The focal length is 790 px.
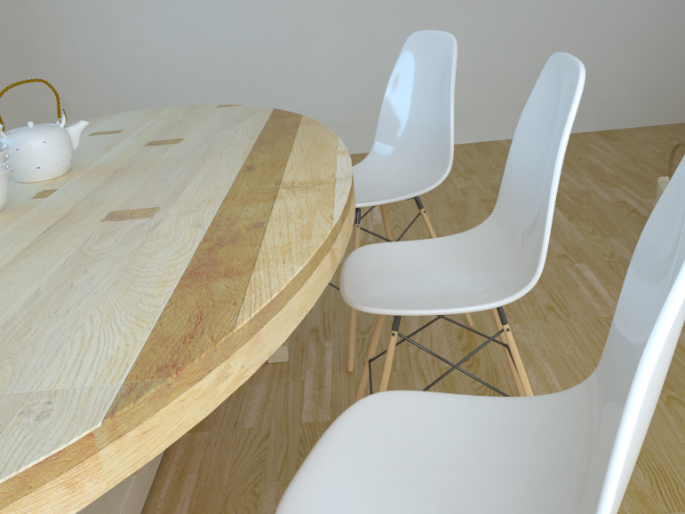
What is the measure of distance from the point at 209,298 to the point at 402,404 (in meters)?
0.37

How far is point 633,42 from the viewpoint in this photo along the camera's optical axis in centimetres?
466

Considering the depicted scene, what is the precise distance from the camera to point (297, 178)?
58.6 inches

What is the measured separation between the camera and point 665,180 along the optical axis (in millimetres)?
2674

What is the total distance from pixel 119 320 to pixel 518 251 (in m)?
0.97

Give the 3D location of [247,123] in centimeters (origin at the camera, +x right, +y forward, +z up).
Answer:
(-26, 211, 36)

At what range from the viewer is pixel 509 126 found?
4842 millimetres

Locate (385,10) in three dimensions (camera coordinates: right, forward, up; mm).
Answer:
(254, 4603, 1475)

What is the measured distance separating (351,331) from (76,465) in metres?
1.58

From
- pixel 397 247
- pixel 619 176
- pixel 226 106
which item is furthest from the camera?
pixel 619 176

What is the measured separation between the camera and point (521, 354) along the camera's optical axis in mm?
2264

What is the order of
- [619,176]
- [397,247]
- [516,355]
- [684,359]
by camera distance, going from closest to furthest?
[516,355]
[397,247]
[684,359]
[619,176]

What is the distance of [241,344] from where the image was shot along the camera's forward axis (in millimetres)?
891

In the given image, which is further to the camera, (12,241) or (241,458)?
(241,458)

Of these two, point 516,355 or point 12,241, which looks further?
point 516,355

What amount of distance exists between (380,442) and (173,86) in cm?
403

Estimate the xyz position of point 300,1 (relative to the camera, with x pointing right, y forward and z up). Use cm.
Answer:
(-25, 459, 152)

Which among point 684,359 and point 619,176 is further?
point 619,176

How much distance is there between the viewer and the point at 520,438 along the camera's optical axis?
1093 mm

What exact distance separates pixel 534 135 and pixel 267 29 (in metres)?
3.30

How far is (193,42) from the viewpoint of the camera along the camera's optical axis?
4.68m

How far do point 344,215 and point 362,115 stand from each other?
11.9 ft

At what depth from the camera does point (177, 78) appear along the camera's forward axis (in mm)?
4754
